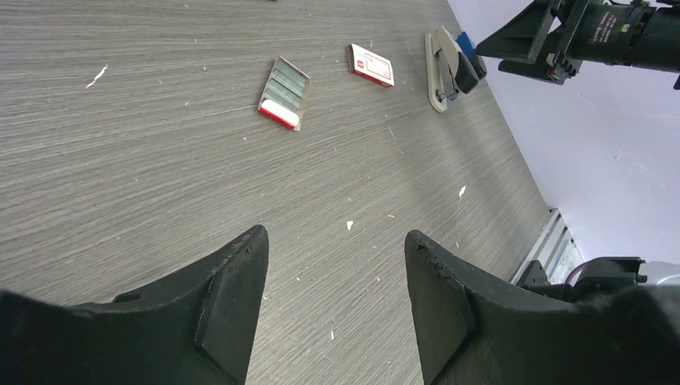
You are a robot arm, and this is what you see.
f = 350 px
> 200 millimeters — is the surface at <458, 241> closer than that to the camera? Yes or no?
No.
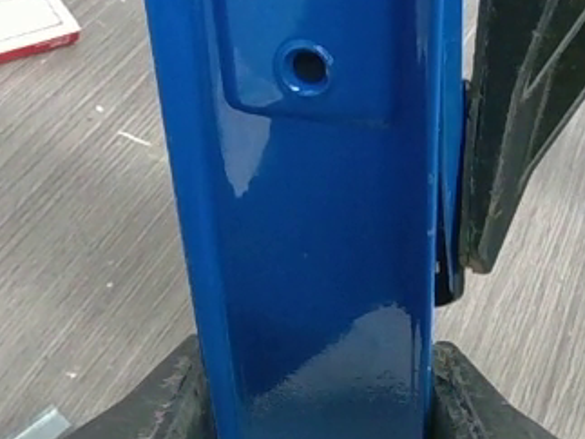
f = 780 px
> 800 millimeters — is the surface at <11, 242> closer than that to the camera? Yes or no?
Yes.
